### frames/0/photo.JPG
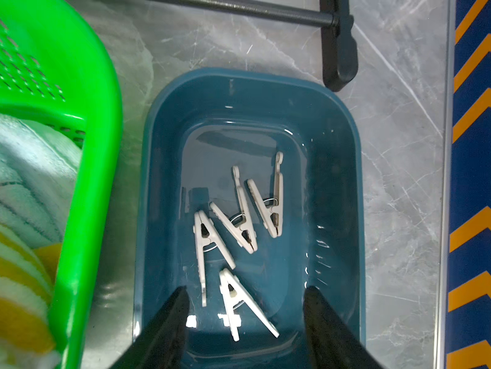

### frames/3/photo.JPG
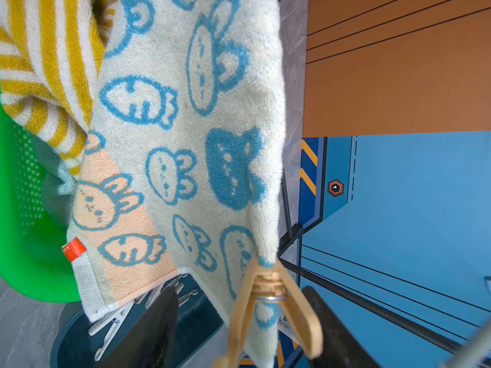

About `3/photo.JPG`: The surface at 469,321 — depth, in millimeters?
447

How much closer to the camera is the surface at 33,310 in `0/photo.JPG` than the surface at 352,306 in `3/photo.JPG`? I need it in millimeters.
516

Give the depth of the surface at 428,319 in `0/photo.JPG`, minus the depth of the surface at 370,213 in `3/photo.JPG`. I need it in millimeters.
-285

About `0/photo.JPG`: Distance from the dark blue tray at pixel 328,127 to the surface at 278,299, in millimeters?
166

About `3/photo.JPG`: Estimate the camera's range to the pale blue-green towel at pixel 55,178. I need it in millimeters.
222

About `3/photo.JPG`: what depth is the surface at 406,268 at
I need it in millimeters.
510

